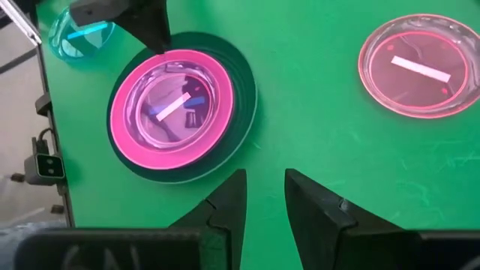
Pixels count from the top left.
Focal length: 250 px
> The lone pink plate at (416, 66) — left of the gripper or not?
No
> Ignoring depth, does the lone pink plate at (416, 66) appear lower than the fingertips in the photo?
No
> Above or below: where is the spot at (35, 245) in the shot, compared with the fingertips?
Below
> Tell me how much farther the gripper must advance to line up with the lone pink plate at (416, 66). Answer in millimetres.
Approximately 253 mm
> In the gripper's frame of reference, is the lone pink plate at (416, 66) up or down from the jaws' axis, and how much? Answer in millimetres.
Up 29 mm
